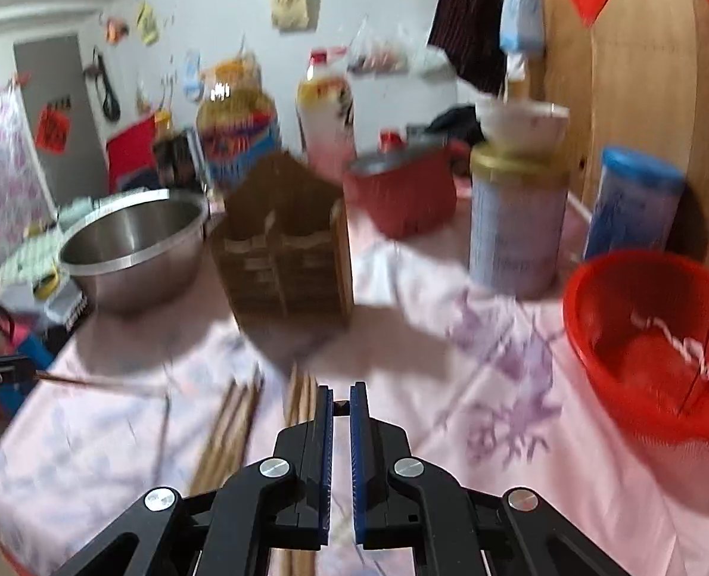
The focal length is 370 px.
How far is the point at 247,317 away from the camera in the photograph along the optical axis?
0.429 m

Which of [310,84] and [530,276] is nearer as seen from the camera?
[530,276]

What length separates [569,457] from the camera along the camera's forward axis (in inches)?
9.56

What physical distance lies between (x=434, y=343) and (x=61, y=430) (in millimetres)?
455

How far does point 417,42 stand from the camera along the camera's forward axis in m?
2.041

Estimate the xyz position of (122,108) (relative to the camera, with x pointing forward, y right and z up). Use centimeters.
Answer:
(241.7, -197.4, 158.0)

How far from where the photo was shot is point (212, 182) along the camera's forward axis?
706 millimetres

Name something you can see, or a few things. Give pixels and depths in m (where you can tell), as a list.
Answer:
- blue-lidded can [634,202]: 0.353 m
- red pot [402,190]: 0.521 m
- red basket [670,339]

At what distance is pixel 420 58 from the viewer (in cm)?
208.0

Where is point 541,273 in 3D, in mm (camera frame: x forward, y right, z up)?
(419, 235, 21)

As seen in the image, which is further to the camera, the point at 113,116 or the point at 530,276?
the point at 113,116

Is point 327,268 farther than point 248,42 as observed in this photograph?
No

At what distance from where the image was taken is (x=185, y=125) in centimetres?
254.3

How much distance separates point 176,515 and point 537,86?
3.754 ft

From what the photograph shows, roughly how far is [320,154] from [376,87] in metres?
2.038

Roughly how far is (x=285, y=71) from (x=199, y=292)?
2371 mm

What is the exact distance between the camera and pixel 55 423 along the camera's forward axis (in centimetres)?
31.7

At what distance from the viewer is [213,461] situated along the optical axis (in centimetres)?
28.6
